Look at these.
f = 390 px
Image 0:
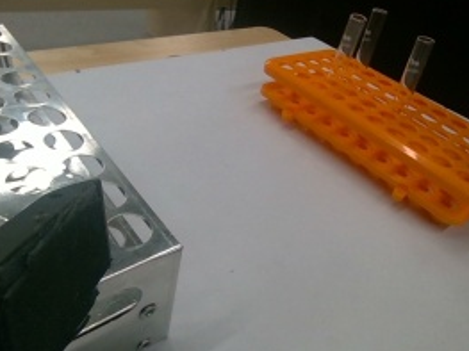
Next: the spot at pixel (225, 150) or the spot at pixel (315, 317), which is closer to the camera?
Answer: From the camera's viewpoint, the closer of the spot at pixel (225, 150) and the spot at pixel (315, 317) is the spot at pixel (315, 317).
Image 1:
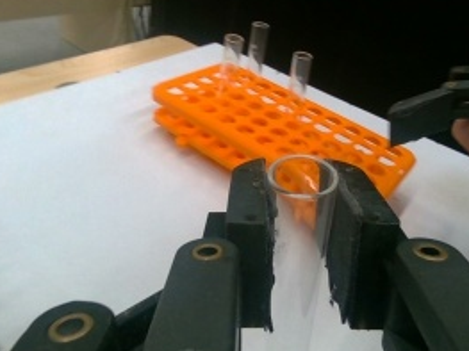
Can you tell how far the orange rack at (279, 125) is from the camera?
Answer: The camera sees the orange rack at (279, 125) at a depth of 36.5 cm.
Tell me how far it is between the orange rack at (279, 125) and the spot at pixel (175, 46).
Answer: As the crow flies, the orange rack at (279, 125) to the spot at pixel (175, 46) is 36.1 cm.
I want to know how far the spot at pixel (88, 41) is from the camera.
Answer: The spot at pixel (88, 41) sits 206.6 cm from the camera.
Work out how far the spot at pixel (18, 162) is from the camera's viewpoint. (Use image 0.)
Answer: The spot at pixel (18, 162) is at a depth of 18.1 cm.
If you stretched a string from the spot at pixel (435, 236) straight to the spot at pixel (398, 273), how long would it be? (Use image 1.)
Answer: Between the spot at pixel (435, 236) and the spot at pixel (398, 273), the distance is 32.0 cm.
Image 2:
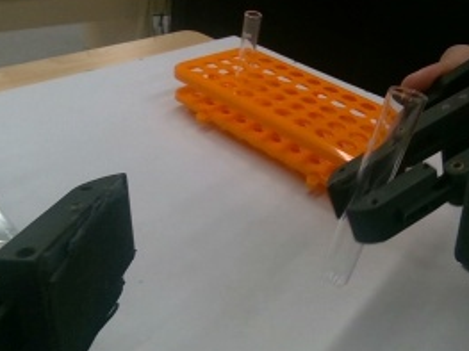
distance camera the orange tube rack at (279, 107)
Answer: From where the picture was taken, the orange tube rack at (279, 107) is about 36.0 cm away.
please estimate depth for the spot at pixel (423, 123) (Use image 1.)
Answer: The camera sees the spot at pixel (423, 123) at a depth of 21.8 cm.
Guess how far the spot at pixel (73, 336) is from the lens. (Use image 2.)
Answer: Seen from the camera, the spot at pixel (73, 336) lies at a depth of 7.2 cm.
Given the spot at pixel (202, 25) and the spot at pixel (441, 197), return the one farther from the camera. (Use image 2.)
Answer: From the camera's viewpoint, the farther of the spot at pixel (202, 25) and the spot at pixel (441, 197) is the spot at pixel (202, 25).
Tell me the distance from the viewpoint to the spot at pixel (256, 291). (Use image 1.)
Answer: The estimated depth of the spot at pixel (256, 291) from the camera is 8.2 cm.
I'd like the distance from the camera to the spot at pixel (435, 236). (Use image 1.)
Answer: From where the picture was taken, the spot at pixel (435, 236) is about 34.6 cm away.
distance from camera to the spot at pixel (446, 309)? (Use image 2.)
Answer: The spot at pixel (446, 309) has a depth from the camera of 25.7 cm.
